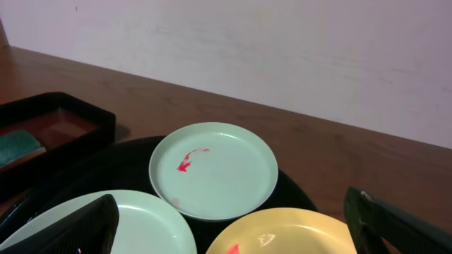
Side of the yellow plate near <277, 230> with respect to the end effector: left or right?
Right.

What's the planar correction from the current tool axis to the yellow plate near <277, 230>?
6.2 cm right, 15.3 cm down.

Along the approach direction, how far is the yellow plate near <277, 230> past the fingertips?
12.3 cm.

